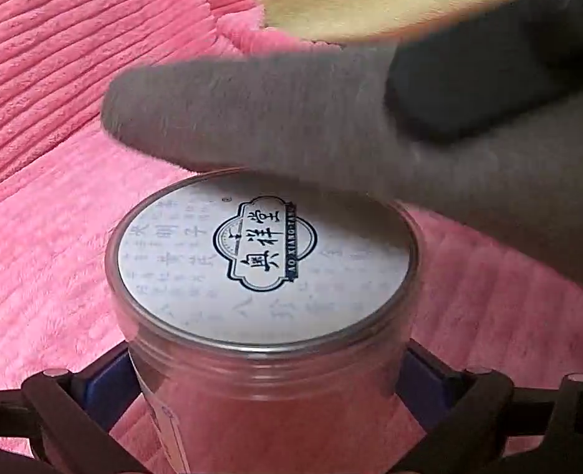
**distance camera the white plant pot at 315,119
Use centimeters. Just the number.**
White plant pot not visible

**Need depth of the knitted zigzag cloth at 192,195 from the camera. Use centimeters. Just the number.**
Not in this picture

**Where along the depth axis is the white printed lid at 262,269, counting from the camera? Use centimeters. Just the number.**
10.2

